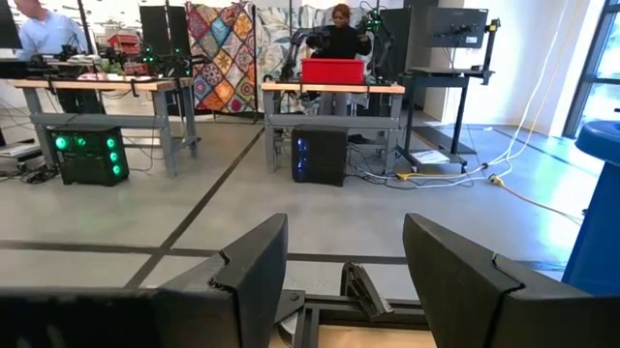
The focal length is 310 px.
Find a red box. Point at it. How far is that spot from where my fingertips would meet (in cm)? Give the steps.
Where the fingertips would meet: pixel (342, 231), depth ≈ 11.0 cm
Red box: pixel (334, 72), depth ≈ 268.1 cm
Ahead = object depth − fingertip depth = 268.1 − 11.0 = 257.1 cm
Right of the fingertips ≈ 17.6 cm
Down from the fingertips ≈ -92.3 cm
Total distance = √(ahead² + right² + down²) = √(257.1² + 17.6² + (-92.3)²) = 273.7 cm
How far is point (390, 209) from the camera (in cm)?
239.0
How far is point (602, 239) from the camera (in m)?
0.21
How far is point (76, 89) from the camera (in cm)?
270.8
